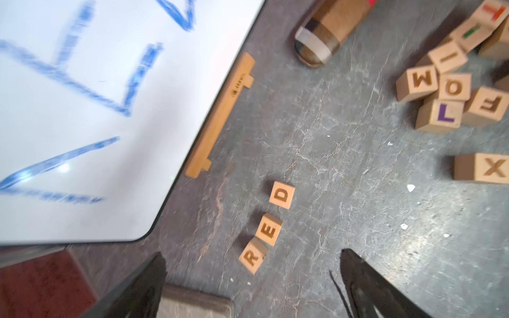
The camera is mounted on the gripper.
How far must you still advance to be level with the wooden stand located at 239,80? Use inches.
Around 8.9 inches to go.
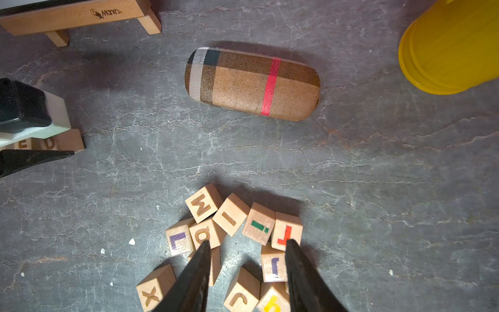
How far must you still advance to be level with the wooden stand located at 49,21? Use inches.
Around 7.8 inches to go.
